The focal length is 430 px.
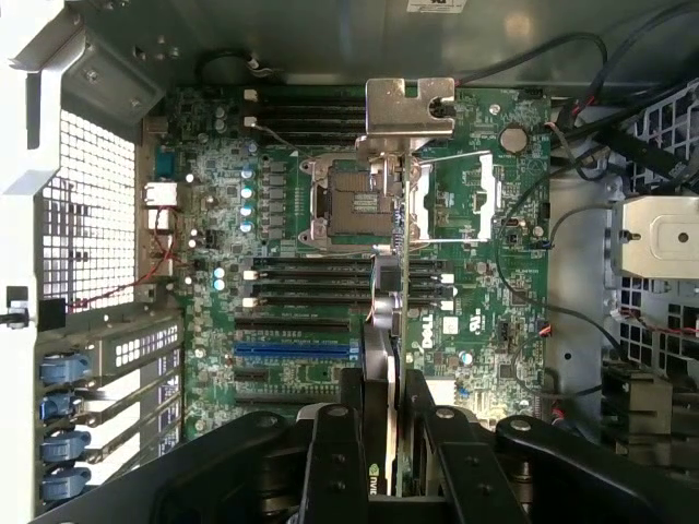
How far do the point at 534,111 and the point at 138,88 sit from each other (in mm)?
280

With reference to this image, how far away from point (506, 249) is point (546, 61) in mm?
133

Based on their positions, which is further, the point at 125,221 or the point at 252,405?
the point at 252,405

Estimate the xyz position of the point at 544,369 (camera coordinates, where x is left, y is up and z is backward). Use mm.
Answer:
(-152, -80, -332)

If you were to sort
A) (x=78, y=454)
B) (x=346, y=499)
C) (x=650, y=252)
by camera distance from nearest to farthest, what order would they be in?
(x=346, y=499)
(x=78, y=454)
(x=650, y=252)

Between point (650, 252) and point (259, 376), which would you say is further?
point (259, 376)

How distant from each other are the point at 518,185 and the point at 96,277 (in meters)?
0.298

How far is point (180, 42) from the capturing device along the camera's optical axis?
0.270 m

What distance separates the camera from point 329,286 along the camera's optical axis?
333 mm

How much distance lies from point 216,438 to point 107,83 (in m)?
0.223

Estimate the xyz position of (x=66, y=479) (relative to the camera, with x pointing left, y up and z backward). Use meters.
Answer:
(0.145, -0.109, -0.218)

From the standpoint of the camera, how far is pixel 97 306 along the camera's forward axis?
0.258 metres

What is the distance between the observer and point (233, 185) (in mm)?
336

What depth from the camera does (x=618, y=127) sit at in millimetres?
328

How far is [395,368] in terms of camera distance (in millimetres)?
143

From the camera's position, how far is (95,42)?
0.210 meters

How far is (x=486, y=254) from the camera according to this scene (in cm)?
33.1

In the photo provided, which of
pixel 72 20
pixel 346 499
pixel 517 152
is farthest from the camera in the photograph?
pixel 517 152

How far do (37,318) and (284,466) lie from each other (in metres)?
0.159

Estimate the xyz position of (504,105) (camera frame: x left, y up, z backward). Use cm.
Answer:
(-11.9, 12.4, -32.8)

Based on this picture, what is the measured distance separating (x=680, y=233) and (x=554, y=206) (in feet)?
0.336

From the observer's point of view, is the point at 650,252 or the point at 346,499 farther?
the point at 650,252

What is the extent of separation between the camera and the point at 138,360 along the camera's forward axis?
27.0cm
